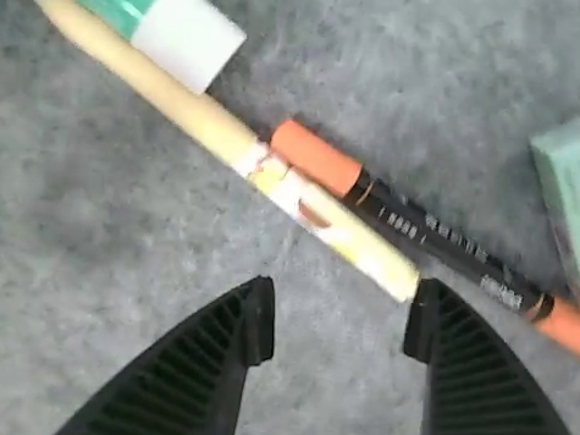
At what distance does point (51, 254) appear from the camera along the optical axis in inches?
6.99

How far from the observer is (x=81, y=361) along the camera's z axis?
19.0 cm

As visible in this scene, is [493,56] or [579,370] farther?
[579,370]

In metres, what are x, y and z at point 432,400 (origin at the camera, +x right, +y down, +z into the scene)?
(0.024, 0.030, 0.092)

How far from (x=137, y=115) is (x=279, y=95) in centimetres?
4.2

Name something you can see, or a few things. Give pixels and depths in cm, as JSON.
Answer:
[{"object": "yellow pen", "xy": [213, 132], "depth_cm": 15.7}]

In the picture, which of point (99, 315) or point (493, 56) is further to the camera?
point (99, 315)

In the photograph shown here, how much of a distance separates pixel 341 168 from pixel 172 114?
0.164ft

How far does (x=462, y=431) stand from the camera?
0.08 metres

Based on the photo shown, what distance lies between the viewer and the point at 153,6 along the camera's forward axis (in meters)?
0.14

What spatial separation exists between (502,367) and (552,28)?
10.4 centimetres

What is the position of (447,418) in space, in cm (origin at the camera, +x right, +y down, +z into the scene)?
(2.5, 3.2, 8.7)

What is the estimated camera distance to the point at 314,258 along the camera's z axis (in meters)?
0.18

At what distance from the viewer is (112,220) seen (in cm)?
17.3

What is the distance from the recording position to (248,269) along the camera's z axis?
0.586 feet

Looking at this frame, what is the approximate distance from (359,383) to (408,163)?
0.08 m

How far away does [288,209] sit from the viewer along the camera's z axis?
0.16 metres
